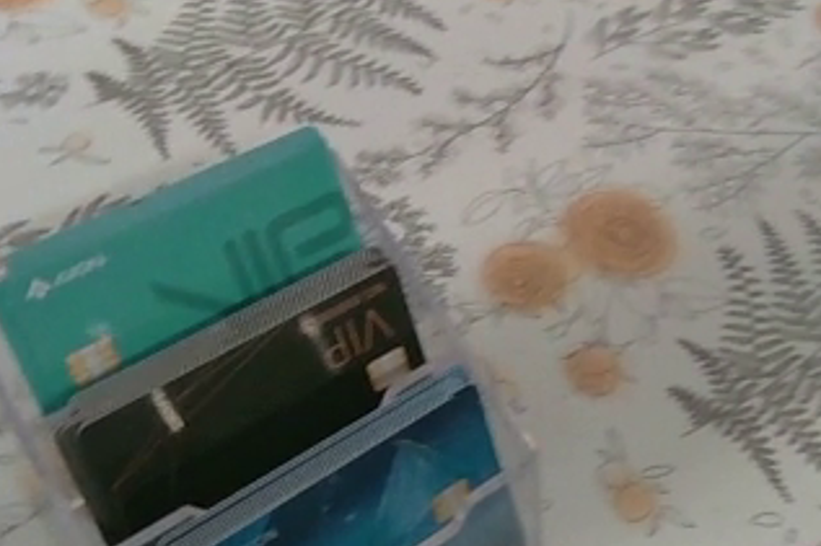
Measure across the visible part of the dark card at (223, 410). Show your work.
Physical size ≈ 8.8 cm
Edge pixels: (81, 485), (409, 314)
Apparent size = sqrt((409 - 81)^2 + (485 - 314)^2) = 370 px
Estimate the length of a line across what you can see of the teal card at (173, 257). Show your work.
Physical size ≈ 9.1 cm
Edge pixels: (10, 344), (337, 170)
Apparent size = sqrt((337 - 10)^2 + (344 - 170)^2) = 370 px
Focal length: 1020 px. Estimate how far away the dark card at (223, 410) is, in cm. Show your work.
Depth = focal length * physical size / apparent size = 1020 * 8.8 / 370 = 24.3 cm
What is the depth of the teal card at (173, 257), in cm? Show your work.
Depth = focal length * physical size / apparent size = 1020 * 9.1 / 370 = 25.1 cm
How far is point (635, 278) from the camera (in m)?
0.35
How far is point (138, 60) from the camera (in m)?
0.37
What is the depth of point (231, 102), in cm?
36.8
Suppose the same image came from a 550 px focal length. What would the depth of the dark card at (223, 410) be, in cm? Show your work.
Depth = focal length * physical size / apparent size = 550 * 8.8 / 370 = 13.1 cm
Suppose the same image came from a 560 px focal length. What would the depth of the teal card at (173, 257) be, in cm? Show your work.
Depth = focal length * physical size / apparent size = 560 * 9.1 / 370 = 13.8 cm
